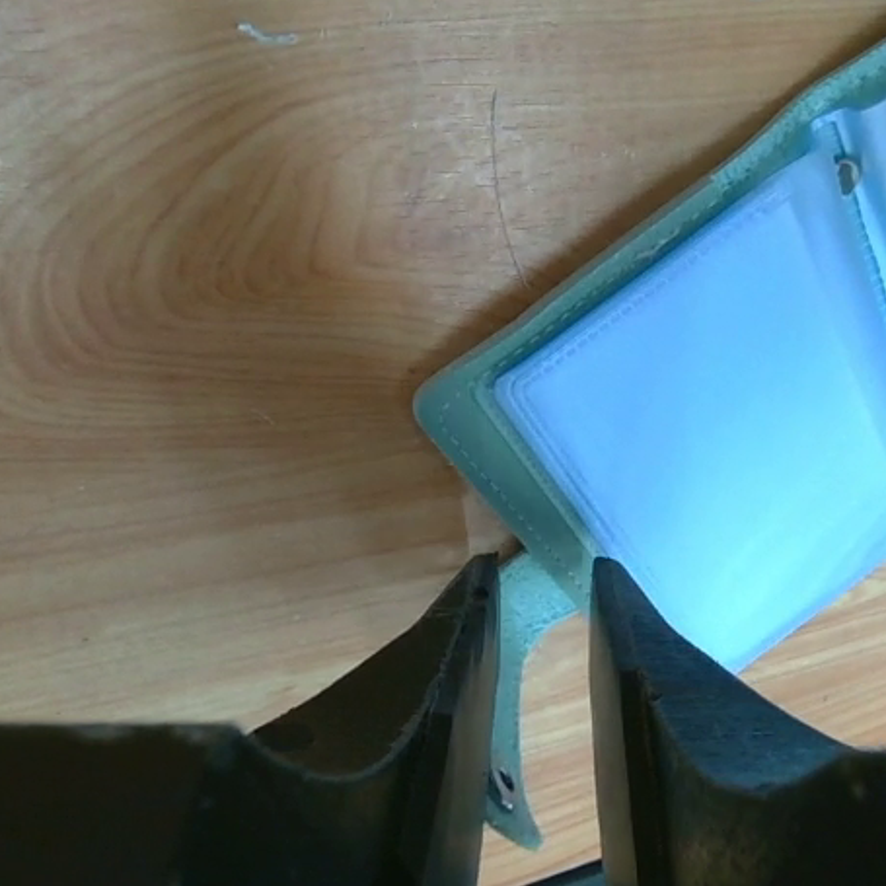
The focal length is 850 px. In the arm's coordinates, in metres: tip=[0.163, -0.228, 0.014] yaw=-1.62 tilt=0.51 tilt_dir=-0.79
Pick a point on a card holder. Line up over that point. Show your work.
Card holder: pixel (842, 337)
Spot straight below the gripper: (533, 557)
Offset right in the image ≈ 0.057 m
Offset up in the image ≈ 0.036 m
Image right, in the arm's axes = (cos(yaw), sin(yaw)) = (cos(-1.62), sin(-1.62)) = (-0.049, -0.999)
Image up, in the arm's axes = (-sin(yaw), cos(yaw)) = (0.999, -0.049)
Move = offset right × image right + offset up × image up = 0.057 × (-0.049, -0.999) + 0.036 × (0.999, -0.049) = (0.033, -0.059) m
Goal = tip + move = (0.163, -0.228) + (0.033, -0.059) = (0.196, -0.287) m
Distance to move = √(0.033² + (-0.059)²) = 0.068 m
Already lined up (within 0.02 m)? 0.068 ≥ 0.02, so no
